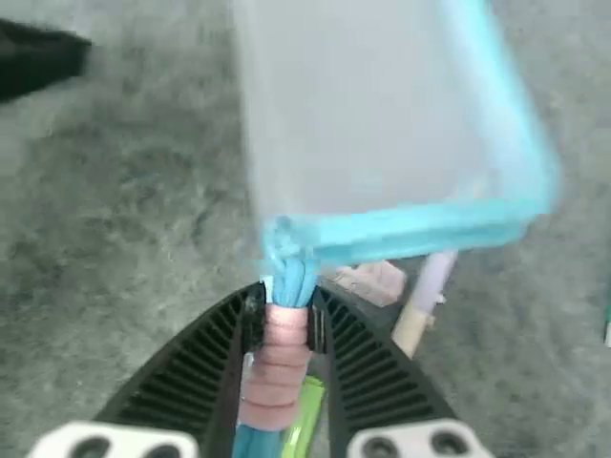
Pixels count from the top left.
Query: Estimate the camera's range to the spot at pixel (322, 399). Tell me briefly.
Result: The camera is 20.3 cm from the spot at pixel (322, 399).
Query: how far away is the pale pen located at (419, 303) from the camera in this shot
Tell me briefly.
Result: About 21.6 cm.
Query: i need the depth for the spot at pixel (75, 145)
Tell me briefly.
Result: That's 20.7 cm.
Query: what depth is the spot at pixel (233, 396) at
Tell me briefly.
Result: Approximately 9.8 cm.
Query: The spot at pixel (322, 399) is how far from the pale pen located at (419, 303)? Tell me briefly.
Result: roughly 6.6 cm
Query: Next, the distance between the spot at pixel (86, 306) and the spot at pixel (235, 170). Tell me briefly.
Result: About 9.3 cm.
